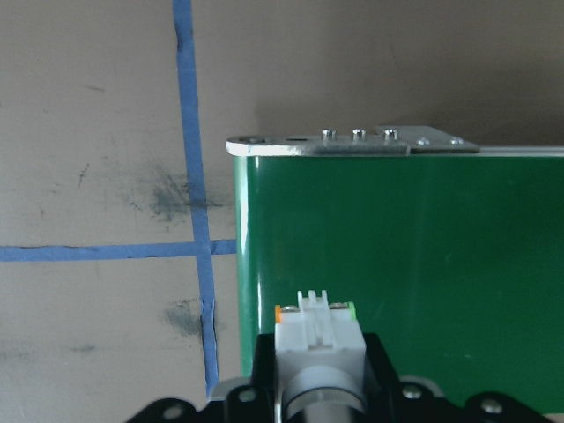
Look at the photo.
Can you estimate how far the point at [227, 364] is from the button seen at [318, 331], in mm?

about 182 mm

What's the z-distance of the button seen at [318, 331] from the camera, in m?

about 0.143 m

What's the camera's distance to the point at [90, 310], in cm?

about 28.4 cm

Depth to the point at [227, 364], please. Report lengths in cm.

about 30.1 cm

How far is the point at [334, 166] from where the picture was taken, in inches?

about 7.2 in

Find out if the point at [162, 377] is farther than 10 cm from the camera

yes

